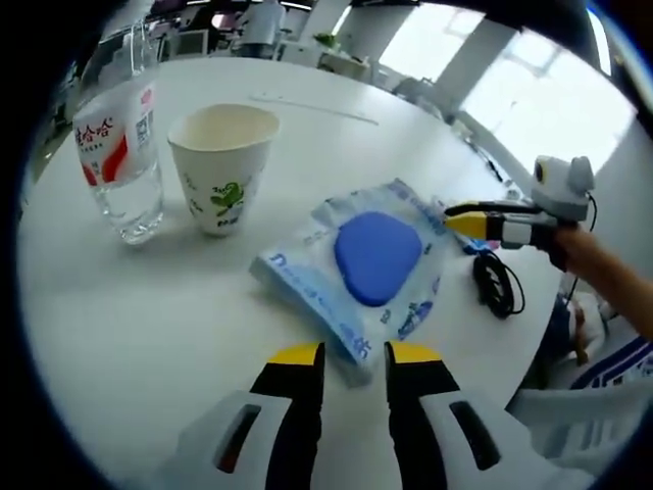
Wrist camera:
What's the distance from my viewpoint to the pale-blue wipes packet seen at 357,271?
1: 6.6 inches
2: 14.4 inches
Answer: 1
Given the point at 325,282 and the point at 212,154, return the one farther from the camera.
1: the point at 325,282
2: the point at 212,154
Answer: 1
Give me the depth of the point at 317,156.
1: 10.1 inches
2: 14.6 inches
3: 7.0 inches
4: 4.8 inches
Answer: 1
